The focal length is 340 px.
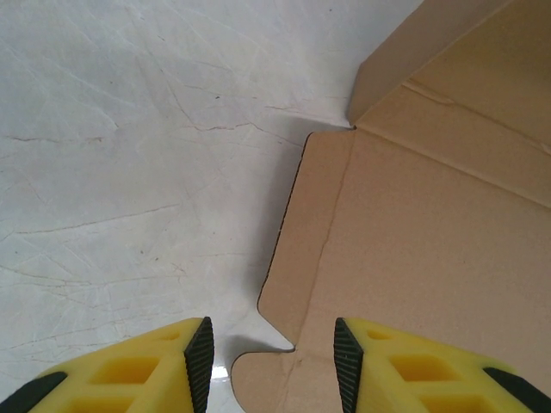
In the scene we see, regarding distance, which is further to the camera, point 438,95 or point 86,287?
point 438,95

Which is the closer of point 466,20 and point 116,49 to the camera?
point 466,20

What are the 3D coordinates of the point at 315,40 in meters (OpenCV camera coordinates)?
(0.032, -0.119, 0.238)

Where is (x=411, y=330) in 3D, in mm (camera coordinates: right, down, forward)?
(104, 91, 248)

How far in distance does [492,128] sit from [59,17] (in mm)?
320

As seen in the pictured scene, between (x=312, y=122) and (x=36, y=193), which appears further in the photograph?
(x=312, y=122)

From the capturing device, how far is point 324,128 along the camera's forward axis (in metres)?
0.237

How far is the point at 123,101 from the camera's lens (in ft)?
0.665

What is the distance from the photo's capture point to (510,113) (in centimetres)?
26.3

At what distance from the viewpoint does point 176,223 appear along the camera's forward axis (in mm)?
208

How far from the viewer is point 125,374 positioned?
0.230 ft

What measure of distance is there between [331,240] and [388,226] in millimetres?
47

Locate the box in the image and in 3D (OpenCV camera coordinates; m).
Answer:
[430, 258], at (0.122, 0.039, 0.255)

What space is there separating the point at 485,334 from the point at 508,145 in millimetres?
156

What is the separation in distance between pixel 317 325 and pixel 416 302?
8.0cm

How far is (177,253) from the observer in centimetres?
20.8

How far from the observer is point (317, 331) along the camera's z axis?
228 mm

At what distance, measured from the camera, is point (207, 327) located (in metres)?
0.087
